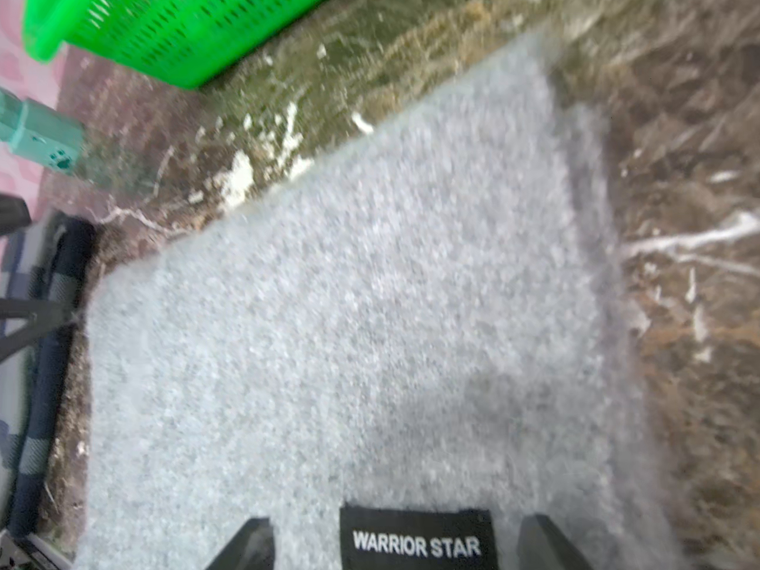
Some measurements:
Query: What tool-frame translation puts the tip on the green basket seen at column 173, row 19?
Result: left: 0.136 m, up: 0.132 m, forward: 0.230 m
